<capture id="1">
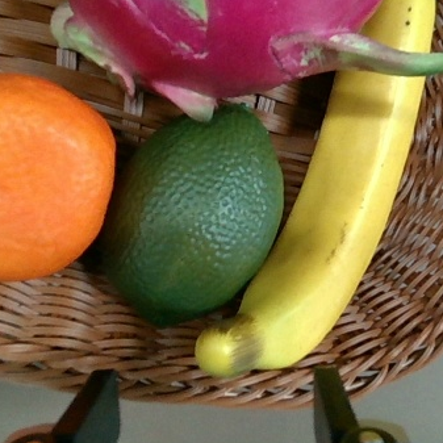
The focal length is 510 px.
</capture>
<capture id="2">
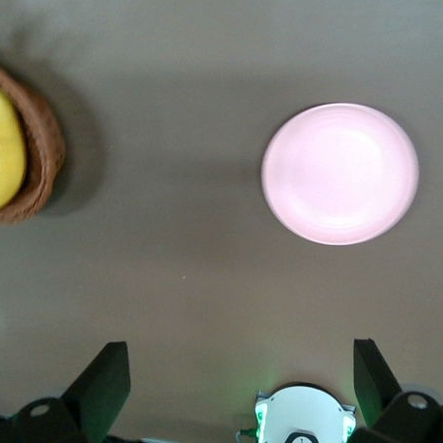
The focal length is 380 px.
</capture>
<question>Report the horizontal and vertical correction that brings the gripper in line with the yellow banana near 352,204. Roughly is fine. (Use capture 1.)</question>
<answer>0.05 m right and 0.05 m up.</answer>
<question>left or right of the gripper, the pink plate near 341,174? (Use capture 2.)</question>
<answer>Right.</answer>
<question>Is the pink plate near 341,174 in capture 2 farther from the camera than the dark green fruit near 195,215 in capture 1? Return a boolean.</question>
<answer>True</answer>
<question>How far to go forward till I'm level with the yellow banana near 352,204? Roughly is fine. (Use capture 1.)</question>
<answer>0.05 m.</answer>
